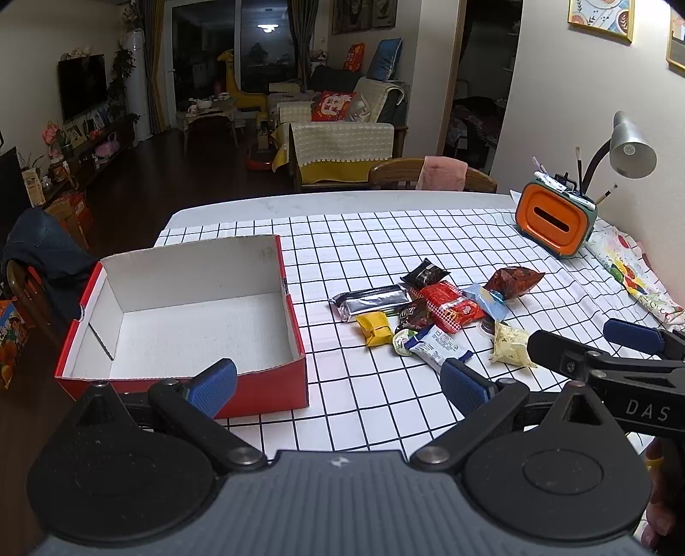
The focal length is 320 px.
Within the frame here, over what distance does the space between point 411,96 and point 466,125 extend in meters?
1.708

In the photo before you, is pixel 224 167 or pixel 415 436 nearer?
pixel 415 436

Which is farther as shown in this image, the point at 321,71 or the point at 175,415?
the point at 321,71

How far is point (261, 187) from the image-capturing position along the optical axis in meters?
2.458

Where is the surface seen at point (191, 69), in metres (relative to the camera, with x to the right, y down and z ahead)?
(-2.247, -3.282, 3.672)

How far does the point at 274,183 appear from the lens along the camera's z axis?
252.1 cm

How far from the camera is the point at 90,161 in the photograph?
2.381 meters

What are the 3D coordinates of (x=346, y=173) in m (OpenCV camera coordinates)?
(0.055, -0.801, 2.197)

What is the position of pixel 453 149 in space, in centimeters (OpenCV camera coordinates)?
(136.1, -162.2, 342.0)

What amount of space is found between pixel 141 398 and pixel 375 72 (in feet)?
9.068

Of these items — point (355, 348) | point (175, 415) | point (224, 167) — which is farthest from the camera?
point (224, 167)

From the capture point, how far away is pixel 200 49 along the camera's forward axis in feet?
11.474

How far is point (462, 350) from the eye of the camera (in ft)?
1.402

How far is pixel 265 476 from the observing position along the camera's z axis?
2.09 inches

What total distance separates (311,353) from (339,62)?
13.762ft

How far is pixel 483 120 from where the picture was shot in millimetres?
3178

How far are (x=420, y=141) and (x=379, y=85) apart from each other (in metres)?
0.553

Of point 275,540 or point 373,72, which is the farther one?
point 373,72

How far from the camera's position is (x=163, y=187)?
2.465 metres

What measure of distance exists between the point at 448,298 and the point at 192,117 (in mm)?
3464

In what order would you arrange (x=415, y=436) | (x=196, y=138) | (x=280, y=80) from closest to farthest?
(x=415, y=436) < (x=196, y=138) < (x=280, y=80)

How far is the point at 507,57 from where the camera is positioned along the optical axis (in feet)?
8.577

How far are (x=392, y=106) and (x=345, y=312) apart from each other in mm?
2121
